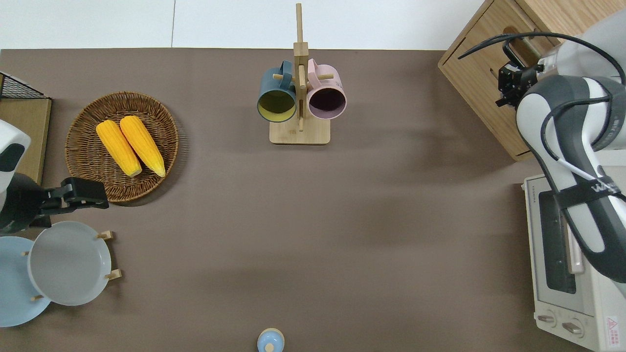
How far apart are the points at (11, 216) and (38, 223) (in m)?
0.14
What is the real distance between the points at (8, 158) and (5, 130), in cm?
2.9
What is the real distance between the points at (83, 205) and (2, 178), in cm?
13.1
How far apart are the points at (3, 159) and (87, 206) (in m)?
0.15
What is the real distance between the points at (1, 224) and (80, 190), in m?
0.08
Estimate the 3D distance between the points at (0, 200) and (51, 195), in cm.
7.9
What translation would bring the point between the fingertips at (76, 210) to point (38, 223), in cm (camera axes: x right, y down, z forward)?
-3.7, 1.5, -2.5
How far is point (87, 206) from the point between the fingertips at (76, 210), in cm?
6.9
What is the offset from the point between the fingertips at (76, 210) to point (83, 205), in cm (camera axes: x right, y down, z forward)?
4.7, -1.3, -5.2
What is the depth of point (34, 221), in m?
0.49
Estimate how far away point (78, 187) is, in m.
0.43
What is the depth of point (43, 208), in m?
0.43
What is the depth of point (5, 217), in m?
0.36
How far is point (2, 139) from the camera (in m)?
0.34
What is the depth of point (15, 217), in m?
0.38
